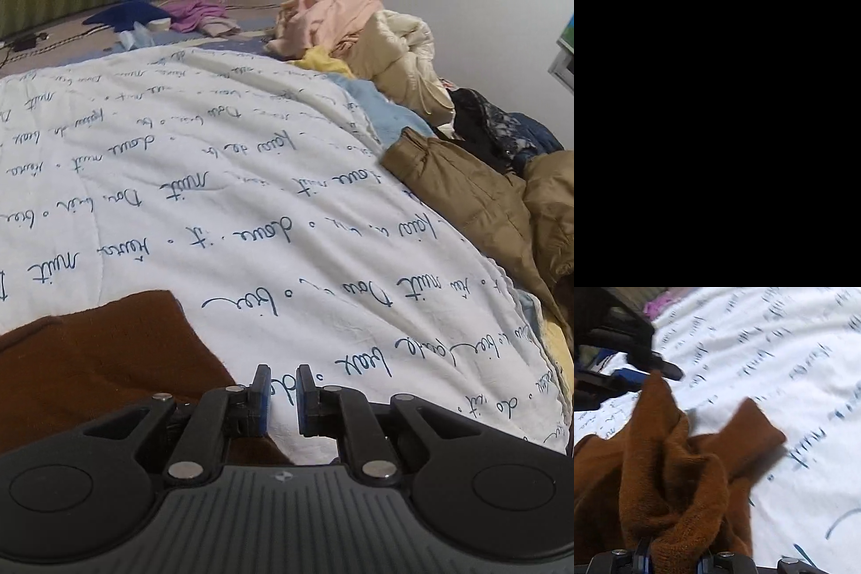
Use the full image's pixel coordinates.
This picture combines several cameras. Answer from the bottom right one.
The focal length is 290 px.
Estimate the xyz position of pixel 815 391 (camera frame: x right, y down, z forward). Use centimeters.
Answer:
(7.2, -3.0, 20.7)

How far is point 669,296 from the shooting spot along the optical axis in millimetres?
1241

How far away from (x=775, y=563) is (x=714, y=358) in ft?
0.828

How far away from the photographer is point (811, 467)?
0.167m

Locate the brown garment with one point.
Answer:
(675, 485)

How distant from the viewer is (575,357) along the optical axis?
16.3 centimetres

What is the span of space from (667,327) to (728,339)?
11.28 inches

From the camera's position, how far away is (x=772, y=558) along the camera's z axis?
0.465 ft

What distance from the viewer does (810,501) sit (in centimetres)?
15.3

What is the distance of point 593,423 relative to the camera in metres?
0.468

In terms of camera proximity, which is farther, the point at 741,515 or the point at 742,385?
the point at 742,385

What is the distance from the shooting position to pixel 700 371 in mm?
339

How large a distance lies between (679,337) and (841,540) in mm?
425

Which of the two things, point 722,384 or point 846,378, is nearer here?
point 846,378

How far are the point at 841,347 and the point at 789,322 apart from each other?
0.263 ft

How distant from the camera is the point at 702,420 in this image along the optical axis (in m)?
0.271

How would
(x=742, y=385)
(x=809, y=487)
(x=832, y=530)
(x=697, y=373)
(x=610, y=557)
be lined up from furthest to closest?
1. (x=697, y=373)
2. (x=742, y=385)
3. (x=809, y=487)
4. (x=832, y=530)
5. (x=610, y=557)

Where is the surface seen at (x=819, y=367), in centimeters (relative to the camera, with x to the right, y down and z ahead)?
(8.2, -5.1, 22.0)
